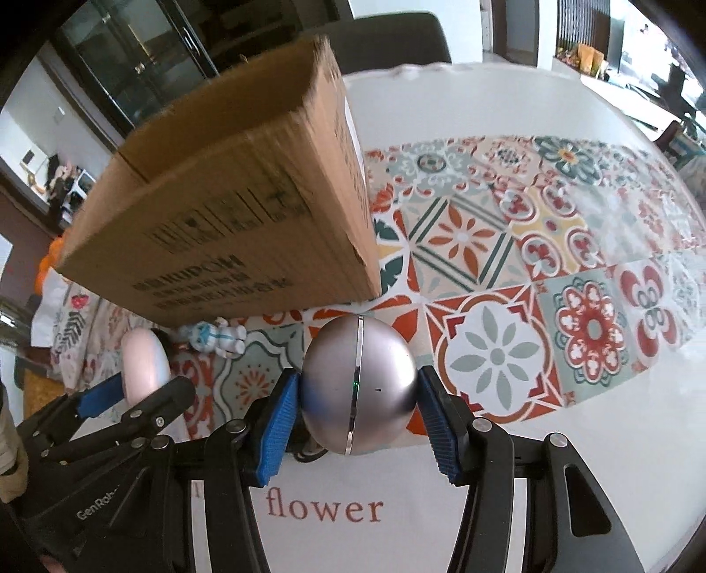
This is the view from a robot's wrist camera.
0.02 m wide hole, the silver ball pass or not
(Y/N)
N
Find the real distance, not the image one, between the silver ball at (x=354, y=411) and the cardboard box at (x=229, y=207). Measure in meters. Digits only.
0.095
